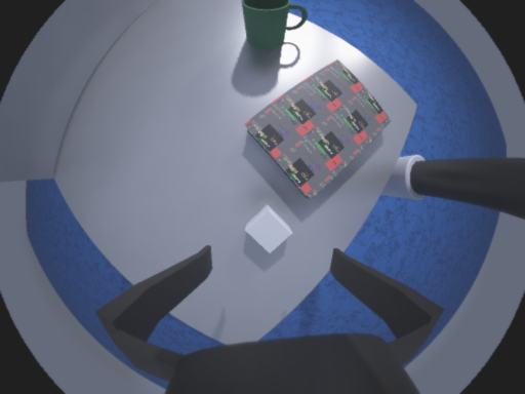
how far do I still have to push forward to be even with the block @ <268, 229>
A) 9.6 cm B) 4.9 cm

A)

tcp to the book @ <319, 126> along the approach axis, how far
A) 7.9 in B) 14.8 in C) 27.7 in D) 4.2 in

D)

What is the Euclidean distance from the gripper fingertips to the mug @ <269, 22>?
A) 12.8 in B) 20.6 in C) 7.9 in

A)

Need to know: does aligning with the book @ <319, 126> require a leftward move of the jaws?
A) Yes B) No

B)

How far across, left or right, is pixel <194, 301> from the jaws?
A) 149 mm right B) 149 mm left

B)

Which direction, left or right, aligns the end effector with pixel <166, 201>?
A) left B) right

A)

